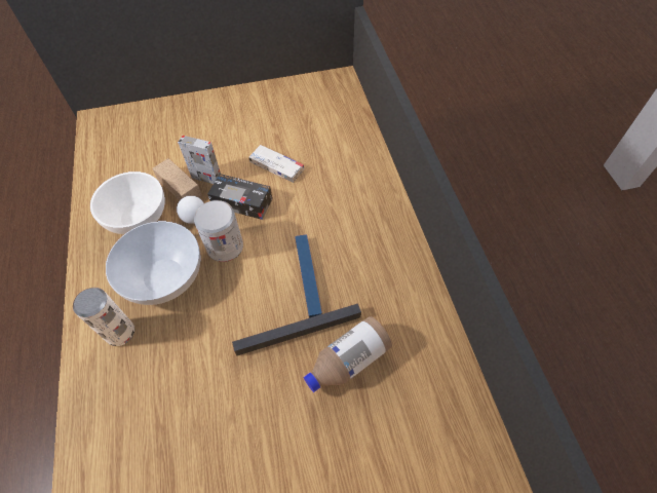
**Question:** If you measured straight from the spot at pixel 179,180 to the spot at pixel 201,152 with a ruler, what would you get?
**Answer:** roughly 8.7 centimetres

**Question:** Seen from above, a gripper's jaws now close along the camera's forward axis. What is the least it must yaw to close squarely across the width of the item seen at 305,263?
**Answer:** roughly 80°

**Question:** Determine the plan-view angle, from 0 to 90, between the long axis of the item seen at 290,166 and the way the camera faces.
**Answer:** roughly 57°

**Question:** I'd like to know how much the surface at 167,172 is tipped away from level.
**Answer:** roughly 1°

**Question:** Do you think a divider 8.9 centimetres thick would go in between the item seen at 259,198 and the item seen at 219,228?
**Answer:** no

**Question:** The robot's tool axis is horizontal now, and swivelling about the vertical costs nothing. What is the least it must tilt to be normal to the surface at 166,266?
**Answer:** roughly 90°

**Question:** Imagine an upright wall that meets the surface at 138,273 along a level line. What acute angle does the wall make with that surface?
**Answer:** roughly 60°

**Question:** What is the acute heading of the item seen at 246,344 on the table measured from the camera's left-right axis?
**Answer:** roughly 18°

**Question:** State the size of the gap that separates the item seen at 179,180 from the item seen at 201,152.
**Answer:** roughly 1.4 centimetres

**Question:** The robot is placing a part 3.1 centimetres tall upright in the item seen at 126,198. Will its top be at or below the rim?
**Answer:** yes

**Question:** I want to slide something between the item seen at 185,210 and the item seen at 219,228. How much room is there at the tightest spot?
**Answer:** roughly 3.9 centimetres

